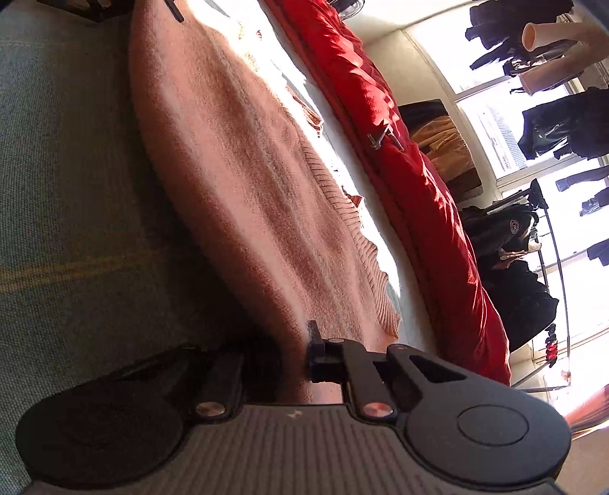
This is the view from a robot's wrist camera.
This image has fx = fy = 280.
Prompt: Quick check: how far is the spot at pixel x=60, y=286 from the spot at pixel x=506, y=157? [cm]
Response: 252.1 centimeters.

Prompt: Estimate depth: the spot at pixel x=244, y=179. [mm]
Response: 153 millimeters.

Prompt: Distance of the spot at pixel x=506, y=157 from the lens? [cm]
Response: 166.7 centimeters.

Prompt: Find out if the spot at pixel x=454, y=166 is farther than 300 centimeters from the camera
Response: No.

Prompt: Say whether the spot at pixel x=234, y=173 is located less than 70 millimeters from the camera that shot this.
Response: No.

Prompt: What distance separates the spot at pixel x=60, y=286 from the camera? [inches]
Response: 3.2 inches.

